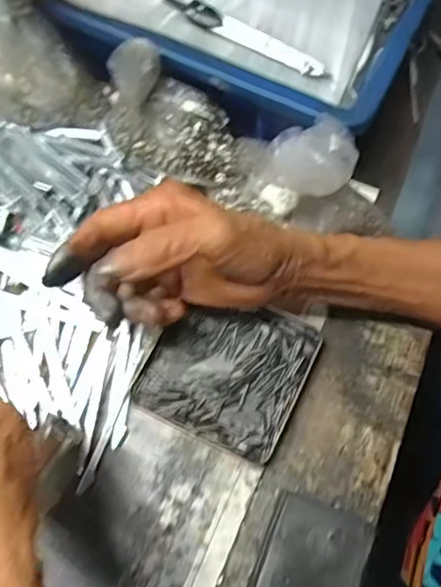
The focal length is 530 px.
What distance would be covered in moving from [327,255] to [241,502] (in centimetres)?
15.4

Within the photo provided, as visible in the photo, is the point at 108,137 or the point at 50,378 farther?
the point at 108,137

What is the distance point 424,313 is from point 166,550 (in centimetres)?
20.9

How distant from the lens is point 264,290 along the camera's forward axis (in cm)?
29.3

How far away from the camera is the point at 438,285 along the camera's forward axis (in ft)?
1.021

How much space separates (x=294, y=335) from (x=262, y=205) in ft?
0.293

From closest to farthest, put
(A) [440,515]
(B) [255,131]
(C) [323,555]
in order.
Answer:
(C) [323,555], (A) [440,515], (B) [255,131]

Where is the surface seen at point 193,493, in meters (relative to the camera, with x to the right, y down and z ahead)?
(-0.015, 0.119, 0.315)

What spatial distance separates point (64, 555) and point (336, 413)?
178 mm

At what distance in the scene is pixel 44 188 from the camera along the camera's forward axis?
368 millimetres

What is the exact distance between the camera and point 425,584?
32.4cm

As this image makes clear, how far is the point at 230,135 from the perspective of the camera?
360 mm

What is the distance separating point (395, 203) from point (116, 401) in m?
0.242

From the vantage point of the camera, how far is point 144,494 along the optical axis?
1.042ft

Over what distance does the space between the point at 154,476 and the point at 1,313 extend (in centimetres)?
14.3

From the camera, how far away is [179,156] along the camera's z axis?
1.162ft

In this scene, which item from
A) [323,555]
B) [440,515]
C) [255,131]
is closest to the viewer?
[323,555]

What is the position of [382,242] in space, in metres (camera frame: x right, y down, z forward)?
(0.096, -0.030, 0.306)

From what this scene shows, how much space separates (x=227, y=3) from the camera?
1.121ft

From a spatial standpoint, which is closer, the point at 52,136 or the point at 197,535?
the point at 197,535

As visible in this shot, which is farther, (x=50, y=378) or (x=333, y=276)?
(x=50, y=378)

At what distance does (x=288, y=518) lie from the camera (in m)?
0.295

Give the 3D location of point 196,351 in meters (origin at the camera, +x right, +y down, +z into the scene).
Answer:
(-0.015, 0.038, 0.348)
